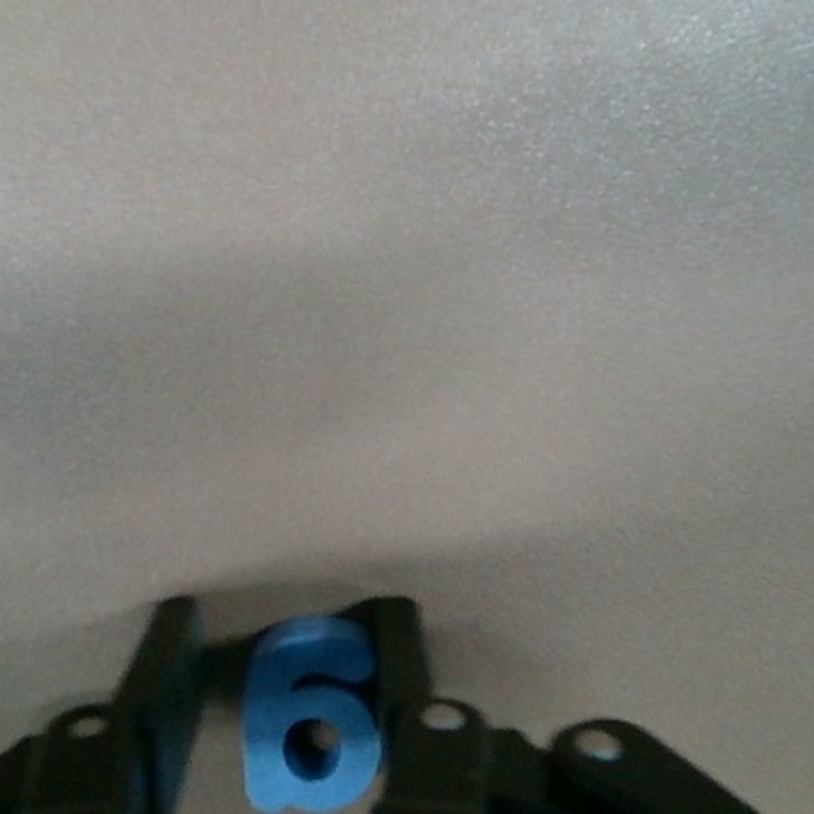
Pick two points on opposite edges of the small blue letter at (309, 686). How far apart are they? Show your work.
Physical size ≈ 3.4 cm
Opposite edges: (306, 618), (316, 812)
Apparent size = sqrt((316 - 306)^2 + (812 - 618)^2) = 194 px
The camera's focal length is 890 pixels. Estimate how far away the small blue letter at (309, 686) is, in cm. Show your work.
Depth = focal length * physical size / apparent size = 890 * 3.4 / 194 = 15.6 cm
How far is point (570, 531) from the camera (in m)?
0.155
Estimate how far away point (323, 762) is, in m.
0.157
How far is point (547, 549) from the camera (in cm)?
15.5
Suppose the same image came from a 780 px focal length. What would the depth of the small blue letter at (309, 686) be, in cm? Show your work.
Depth = focal length * physical size / apparent size = 780 * 3.4 / 194 = 13.7 cm
